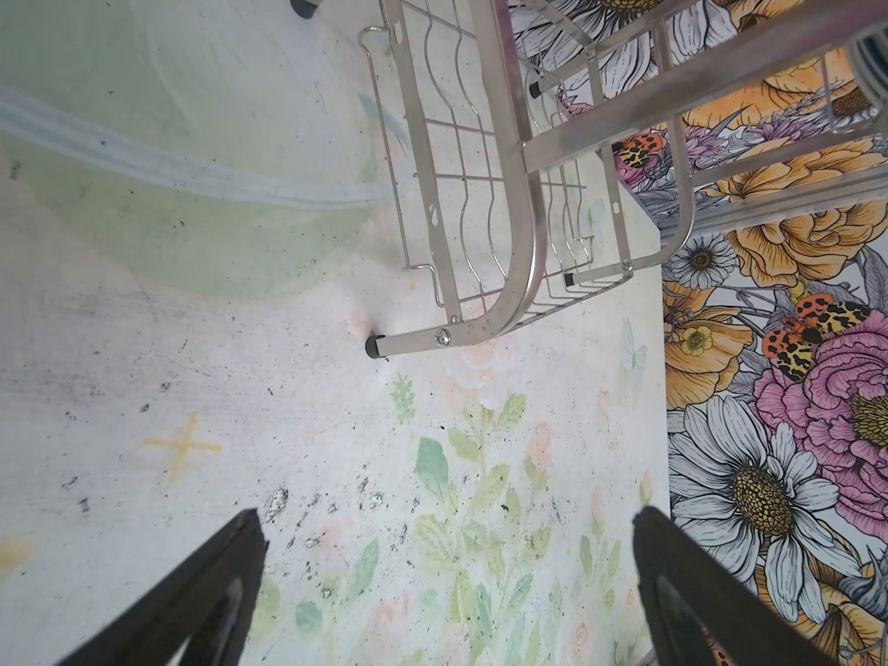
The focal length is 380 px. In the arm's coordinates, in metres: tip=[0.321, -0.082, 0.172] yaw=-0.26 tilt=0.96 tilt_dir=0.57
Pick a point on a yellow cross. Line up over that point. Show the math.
Yellow cross: at (183, 445)
Where the gripper would land: (242, 458)
Error right in the picture ~ -0.028 m
Error up in the picture ~ 0.009 m
Picture right, in the arm's axes = (cos(yaw), sin(yaw)) = (cos(-0.26), sin(-0.26)) = (0.966, -0.257)
Picture up, in the arm's axes = (-sin(yaw), cos(yaw)) = (0.257, 0.966)
Move = error right * picture right + error up * picture up = -0.028 * (0.966, -0.257) + 0.009 * (0.257, 0.966) = (-0.025, 0.016) m
Goal = tip + move = (0.321, -0.082) + (-0.025, 0.016) = (0.296, -0.066) m
Distance to move = sqrt((-0.025)**2 + 0.016**2) = 0.030 m
Lined up to begin with (within 0.02 m)? 0.030 >= 0.02, so no
